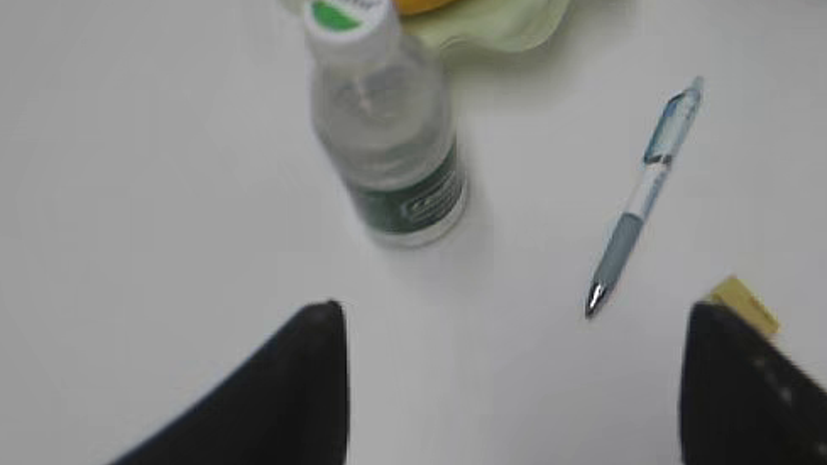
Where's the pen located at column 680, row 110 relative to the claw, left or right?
right
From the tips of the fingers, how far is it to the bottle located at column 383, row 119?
21.4 centimeters
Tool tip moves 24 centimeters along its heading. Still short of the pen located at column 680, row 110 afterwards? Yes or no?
yes
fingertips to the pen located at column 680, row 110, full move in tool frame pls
right 9.5 centimeters, then down 7.0 centimeters, then forward 32.4 centimeters
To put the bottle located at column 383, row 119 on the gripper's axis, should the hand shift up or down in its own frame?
down
